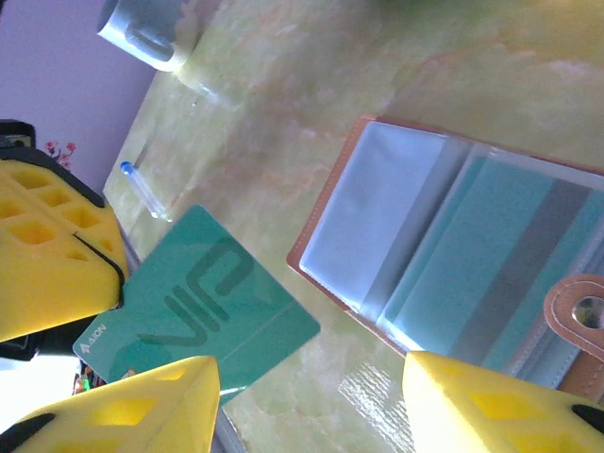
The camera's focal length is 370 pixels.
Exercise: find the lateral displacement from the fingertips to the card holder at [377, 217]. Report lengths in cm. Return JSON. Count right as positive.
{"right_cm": 3.6}
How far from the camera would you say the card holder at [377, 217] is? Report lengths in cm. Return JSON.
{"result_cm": 19.0}
